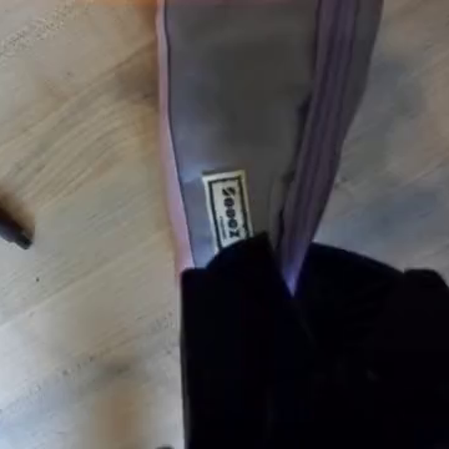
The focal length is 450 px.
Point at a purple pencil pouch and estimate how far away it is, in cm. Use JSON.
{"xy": [265, 57], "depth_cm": 20.0}
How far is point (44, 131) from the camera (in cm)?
26.3
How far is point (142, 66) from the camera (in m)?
0.253
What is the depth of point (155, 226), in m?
0.268
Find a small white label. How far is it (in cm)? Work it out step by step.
Location: (226, 185)
Edge pixels: (209, 213), (249, 207)
Size in the image = √((249 − 209)² + (213 − 207)²) = 40 px
Actual size ≈ 1.9 cm
Depth = focal length × actual size / size in the image = 450 × 1.9 / 40 = 21.4 cm
